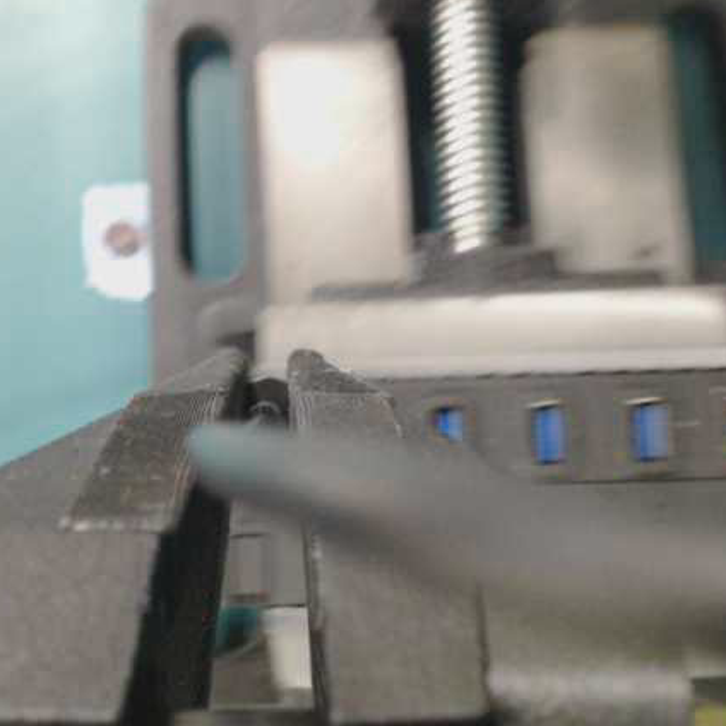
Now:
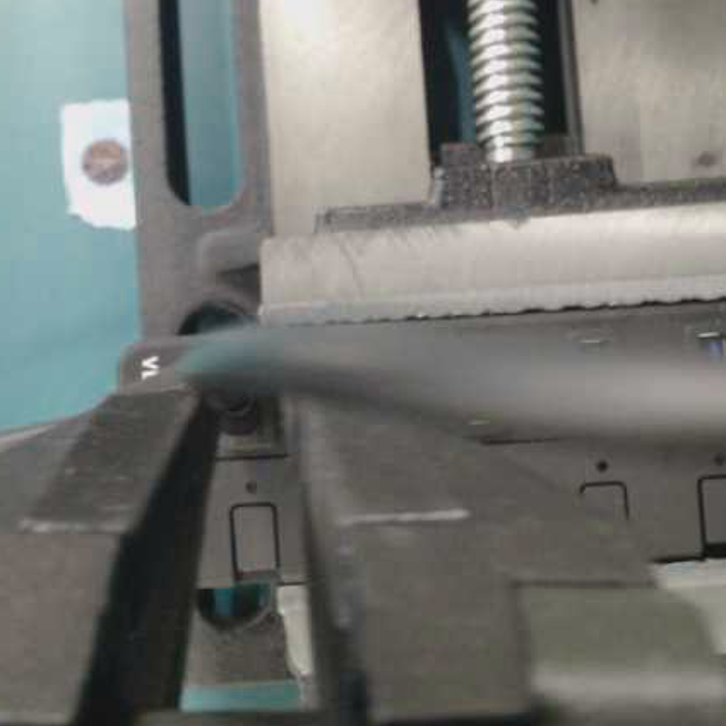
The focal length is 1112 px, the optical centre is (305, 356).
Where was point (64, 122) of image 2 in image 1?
[85, 206]
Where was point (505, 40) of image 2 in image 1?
[477, 144]
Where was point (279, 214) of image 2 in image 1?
[276, 288]
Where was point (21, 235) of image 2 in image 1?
[45, 301]
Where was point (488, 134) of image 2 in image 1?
[459, 224]
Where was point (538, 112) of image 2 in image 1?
[506, 205]
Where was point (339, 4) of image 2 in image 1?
[333, 110]
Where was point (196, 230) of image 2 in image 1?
[203, 299]
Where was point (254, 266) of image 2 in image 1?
[250, 333]
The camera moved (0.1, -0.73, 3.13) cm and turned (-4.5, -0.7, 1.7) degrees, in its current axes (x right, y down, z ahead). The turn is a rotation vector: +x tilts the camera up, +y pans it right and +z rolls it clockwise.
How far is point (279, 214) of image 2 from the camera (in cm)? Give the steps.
In image 1: (276, 288)
Lens distortion: small
With the camera's turn undone = (276, 288) rotated by (4.5, 0.7, -1.7) degrees = (286, 200)
Shift in y = 200 - 214 = -14 px
Pixels from centre = 200 - 356 = -156 px
Depth = (focal length * move down - pixels from centre * move ahead) / shift = (1112 * (-0.73) - (-156) * 3.13) / (-14) = (-811.76 - (-488.28)) / (-14) = -323.48 / (-14) = 23.1 cm
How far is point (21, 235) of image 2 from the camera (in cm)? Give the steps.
In image 1: (45, 301)
Lens distortion: small
With the camera's turn undone = (45, 301) rotated by (4.5, 0.7, -1.7) degrees = (55, 221)
Shift in x = 55 - 21 = 34 px
Pixels from centre = 55 - 305 = -250 px
Depth = (focal length * move right - pixels from centre * move ahead) / shift = (1112 * 0.1 - (-250) * 3.13) / 34 = (111.2 - (-782.5)) / 34 = 893.7 / 34 = 26.3 cm
